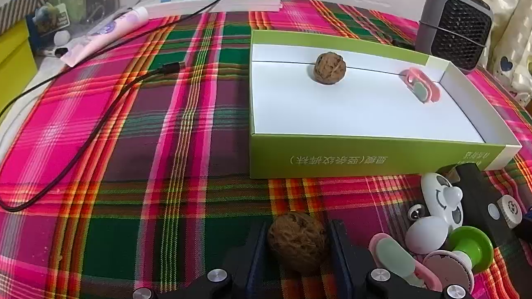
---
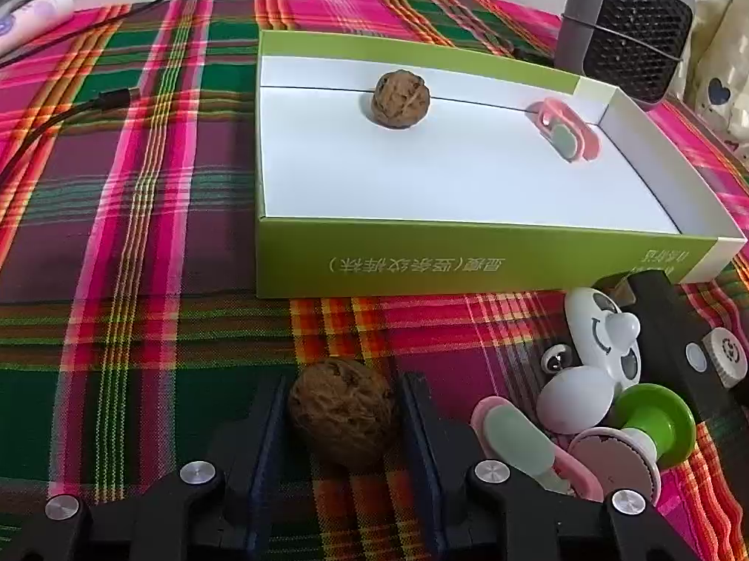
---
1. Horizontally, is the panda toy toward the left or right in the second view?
right
